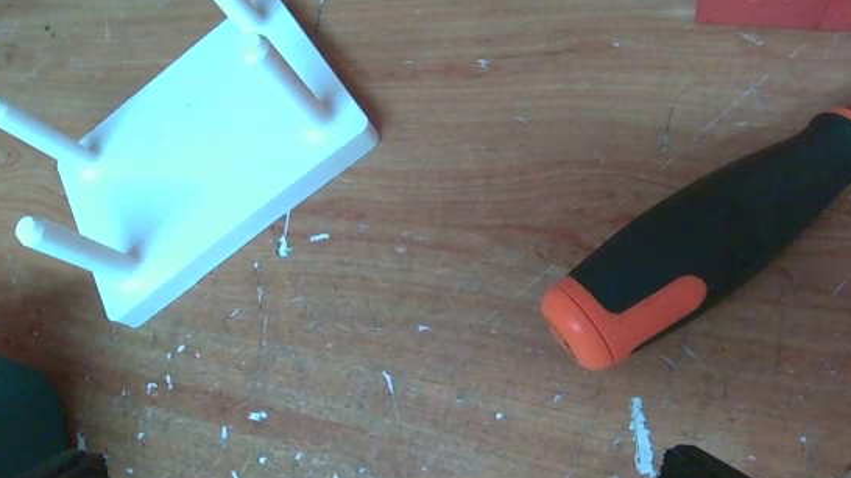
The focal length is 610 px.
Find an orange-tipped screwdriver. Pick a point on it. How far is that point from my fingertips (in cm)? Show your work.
Where the fingertips would meet: at (382, 476), depth ≈ 9.6 cm
Orange-tipped screwdriver: at (681, 256), depth ≈ 18.8 cm
Forward = object depth − fingertip depth = 18.8 − 9.6 = 9.2 cm
Right of the fingertips ≈ 9.4 cm
Down from the fingertips ≈ -3.7 cm
Total distance = √(forward² + right² + down²) = √(9.2² + 9.4² + (-3.7)²) = 13.7 cm
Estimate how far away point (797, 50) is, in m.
0.23
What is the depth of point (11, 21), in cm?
44.3
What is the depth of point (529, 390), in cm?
22.8
